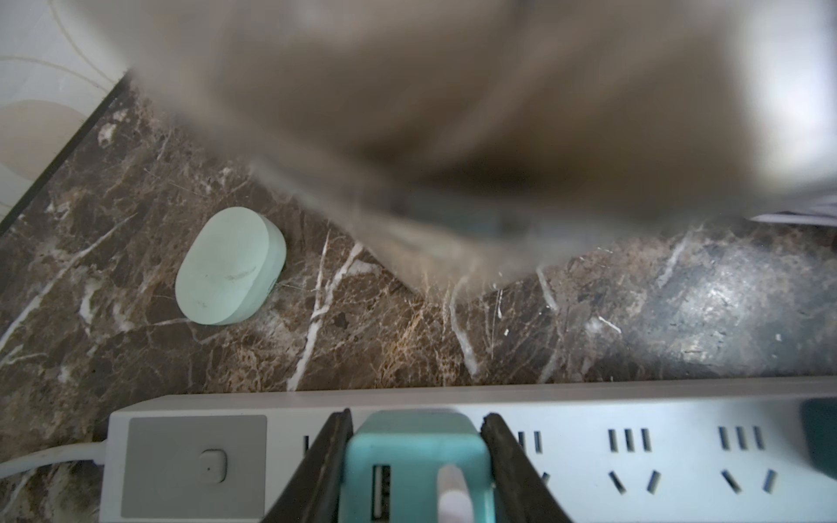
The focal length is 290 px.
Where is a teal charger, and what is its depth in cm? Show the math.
Location: (399, 449)
Edge pixels: (343, 466), (490, 466)
Apparent span = 490 - 343 = 147 px
Physical span ≈ 3.8 cm
Distance = focal length · physical span / apparent span = 290 · 3.8 / 147 = 7.5 cm
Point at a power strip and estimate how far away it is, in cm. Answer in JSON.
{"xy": [661, 451], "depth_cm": 11.5}
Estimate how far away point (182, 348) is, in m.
0.169
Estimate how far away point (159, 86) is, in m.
0.200
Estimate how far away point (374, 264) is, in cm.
16.8
